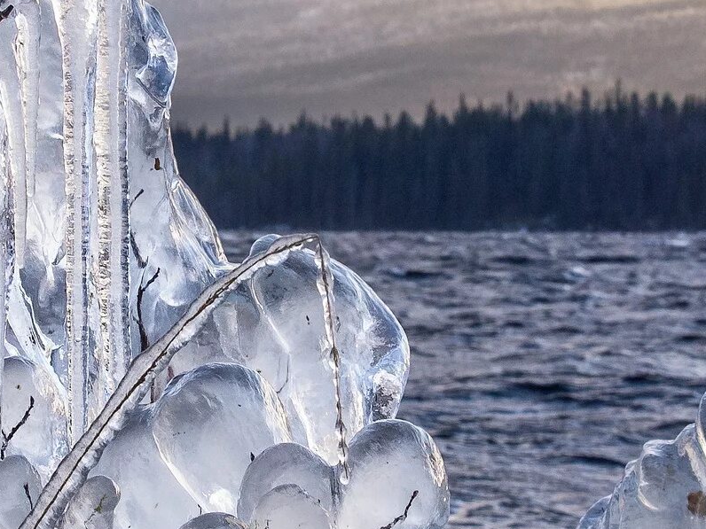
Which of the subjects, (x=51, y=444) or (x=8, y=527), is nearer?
(x=8, y=527)

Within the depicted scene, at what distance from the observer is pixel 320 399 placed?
16.1ft

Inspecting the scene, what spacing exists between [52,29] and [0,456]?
113 cm

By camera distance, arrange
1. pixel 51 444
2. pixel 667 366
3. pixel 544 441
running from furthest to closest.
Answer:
pixel 667 366 → pixel 544 441 → pixel 51 444

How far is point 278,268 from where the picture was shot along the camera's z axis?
5051 millimetres

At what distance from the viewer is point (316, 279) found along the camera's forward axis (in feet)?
16.6

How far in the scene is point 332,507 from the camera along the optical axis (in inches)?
151

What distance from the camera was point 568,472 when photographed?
17.0 metres

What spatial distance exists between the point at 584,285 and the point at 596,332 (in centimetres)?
1429

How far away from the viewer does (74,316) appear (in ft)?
11.9

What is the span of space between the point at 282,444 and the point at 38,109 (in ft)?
3.06

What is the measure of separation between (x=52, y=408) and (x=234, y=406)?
1.09m

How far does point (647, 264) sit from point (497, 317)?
75.5 ft

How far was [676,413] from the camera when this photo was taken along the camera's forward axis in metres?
21.9

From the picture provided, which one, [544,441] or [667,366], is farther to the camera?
[667,366]

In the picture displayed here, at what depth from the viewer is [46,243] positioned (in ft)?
18.2

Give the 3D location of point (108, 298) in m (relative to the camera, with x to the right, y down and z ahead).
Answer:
(-0.55, 0.08, 3.83)

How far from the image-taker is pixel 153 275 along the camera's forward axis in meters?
6.09

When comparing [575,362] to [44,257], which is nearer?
[44,257]

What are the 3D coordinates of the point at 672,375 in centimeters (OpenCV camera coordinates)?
(483, 168, 2622)

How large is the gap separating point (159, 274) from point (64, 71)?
2410 millimetres

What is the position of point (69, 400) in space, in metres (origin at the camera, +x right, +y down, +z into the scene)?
(-0.69, 0.33, 4.18)

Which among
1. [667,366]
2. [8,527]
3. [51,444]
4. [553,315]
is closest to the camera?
[8,527]
